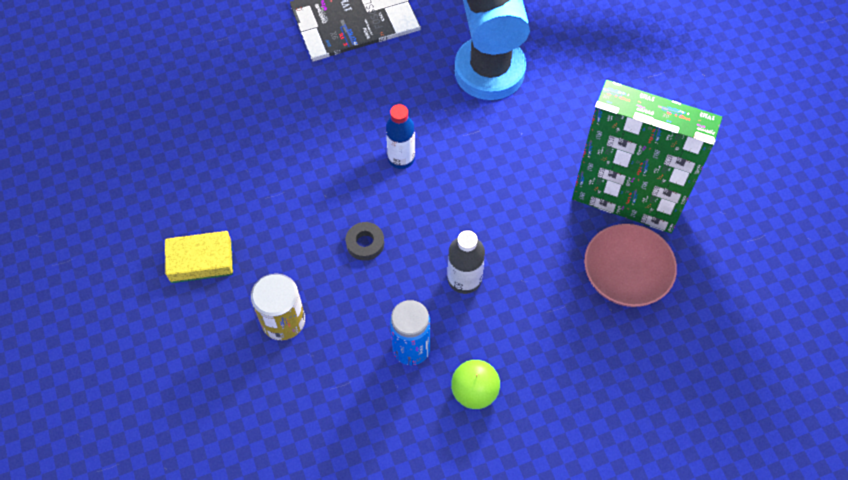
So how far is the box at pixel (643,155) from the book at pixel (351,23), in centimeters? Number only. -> 69
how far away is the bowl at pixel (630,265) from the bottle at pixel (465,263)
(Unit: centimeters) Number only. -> 31
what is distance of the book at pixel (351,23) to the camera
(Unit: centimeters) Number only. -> 188
